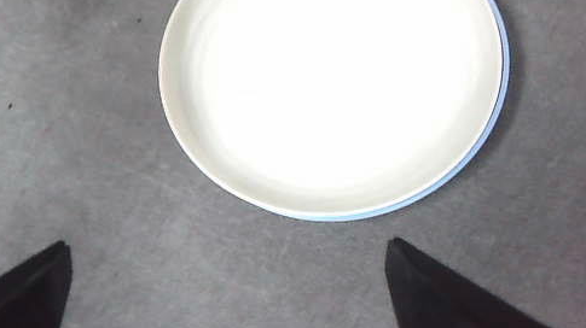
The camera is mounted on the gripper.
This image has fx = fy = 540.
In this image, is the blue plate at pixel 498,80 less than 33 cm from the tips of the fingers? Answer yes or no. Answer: Yes
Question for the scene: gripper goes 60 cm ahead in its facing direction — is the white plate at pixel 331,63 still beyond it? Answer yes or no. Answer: No
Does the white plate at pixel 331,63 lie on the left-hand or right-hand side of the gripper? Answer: Right
